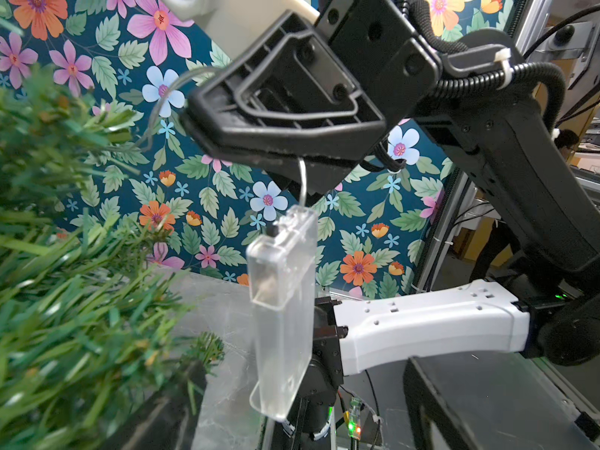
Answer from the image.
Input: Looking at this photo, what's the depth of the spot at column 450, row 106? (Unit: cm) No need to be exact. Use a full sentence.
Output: Measured from the camera, the spot at column 450, row 106 is 18 cm away.
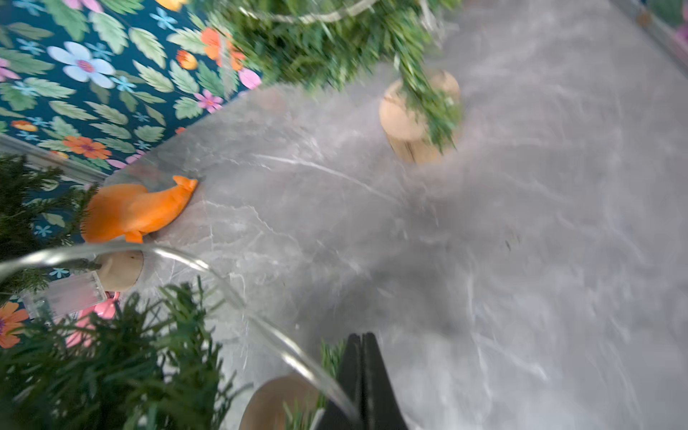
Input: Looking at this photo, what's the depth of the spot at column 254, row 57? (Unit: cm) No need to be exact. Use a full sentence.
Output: Measured from the camera, the spot at column 254, row 57 is 15 cm away.
